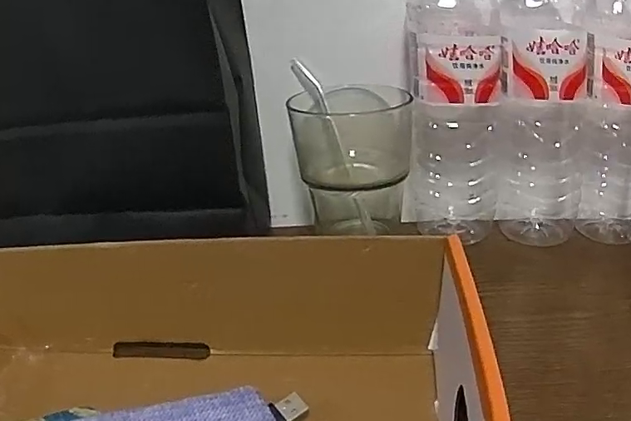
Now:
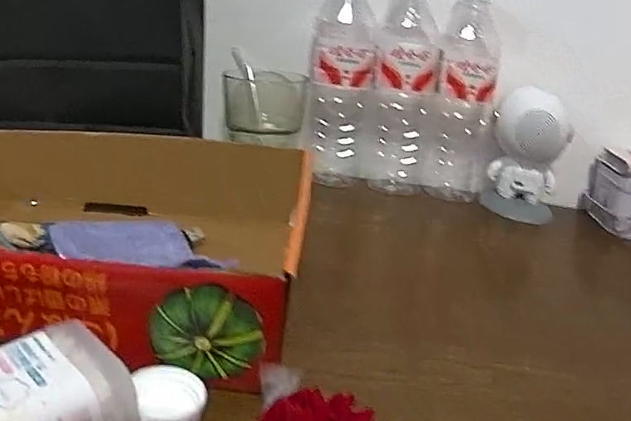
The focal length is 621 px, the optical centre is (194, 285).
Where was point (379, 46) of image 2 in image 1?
[507, 37]
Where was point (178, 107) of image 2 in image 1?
[231, 173]
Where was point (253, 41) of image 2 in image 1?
[316, 45]
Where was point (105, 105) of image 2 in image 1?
[120, 183]
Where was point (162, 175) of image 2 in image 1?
[224, 297]
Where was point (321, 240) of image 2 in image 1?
hidden
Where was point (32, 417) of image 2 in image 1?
out of view
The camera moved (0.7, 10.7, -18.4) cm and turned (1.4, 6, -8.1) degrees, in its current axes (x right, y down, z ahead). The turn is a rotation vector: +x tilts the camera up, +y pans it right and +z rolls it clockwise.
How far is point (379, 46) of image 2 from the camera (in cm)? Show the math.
Same point in image 1: (507, 37)
Lens distortion: too large to triangulate
Estimated depth ≈ 54.9 cm
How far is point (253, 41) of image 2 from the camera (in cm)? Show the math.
Same point in image 1: (316, 45)
Lens distortion: too large to triangulate
Estimated depth ≈ 62.2 cm
